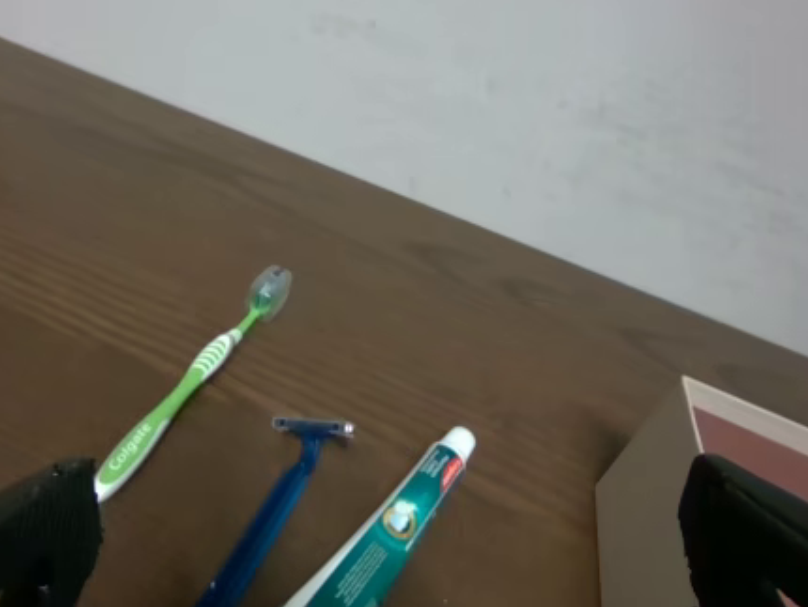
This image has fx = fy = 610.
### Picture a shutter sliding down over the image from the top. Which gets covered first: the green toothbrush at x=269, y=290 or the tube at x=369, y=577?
the green toothbrush

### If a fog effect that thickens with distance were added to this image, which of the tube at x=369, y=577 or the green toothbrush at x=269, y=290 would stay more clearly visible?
the tube

